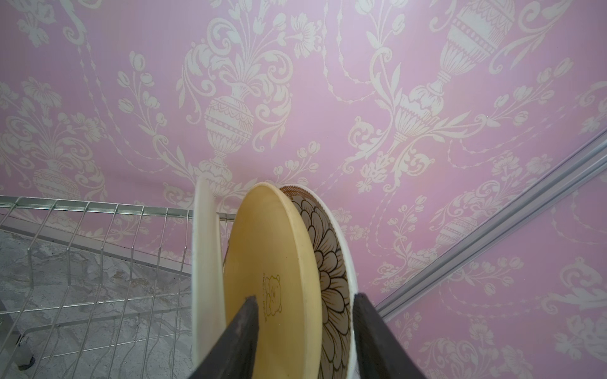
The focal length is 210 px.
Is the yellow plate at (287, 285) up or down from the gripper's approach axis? down
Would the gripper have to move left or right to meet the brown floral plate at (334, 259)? right
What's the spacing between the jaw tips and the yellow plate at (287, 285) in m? 0.06 metres
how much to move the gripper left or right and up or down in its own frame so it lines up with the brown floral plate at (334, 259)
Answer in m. 0.02 metres to the right, 0.03 metres down
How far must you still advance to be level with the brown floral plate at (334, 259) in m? 0.05 metres
